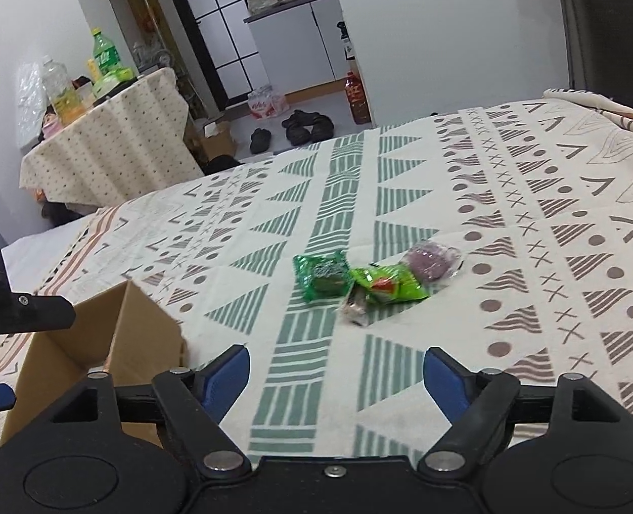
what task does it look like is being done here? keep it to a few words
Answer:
probably putting small packets in a box
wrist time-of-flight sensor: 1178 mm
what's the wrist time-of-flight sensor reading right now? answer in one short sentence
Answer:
it's reading 1178 mm.
How far does the bed @ x=551, y=231 sit from the spot at pixel x=529, y=112?
Answer:
29.3 cm
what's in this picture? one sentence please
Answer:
a black gripper with blue pads is over a patterned bedspread with a few small wrapped items on it, a cardboard box to the left, and a cloth-covered table with bottles in the background.
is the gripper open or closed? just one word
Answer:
open
